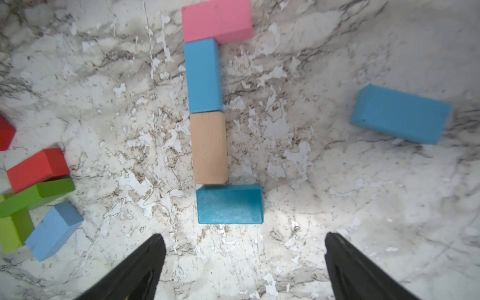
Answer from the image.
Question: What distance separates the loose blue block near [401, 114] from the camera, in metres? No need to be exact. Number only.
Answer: 0.13

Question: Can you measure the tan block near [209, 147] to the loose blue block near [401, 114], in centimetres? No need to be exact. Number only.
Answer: 15

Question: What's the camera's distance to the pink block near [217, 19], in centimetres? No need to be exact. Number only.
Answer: 14

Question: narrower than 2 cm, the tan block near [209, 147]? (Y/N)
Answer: N

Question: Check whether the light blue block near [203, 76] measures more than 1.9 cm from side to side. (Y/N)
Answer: Y

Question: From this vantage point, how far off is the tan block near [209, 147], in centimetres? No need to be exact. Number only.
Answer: 15

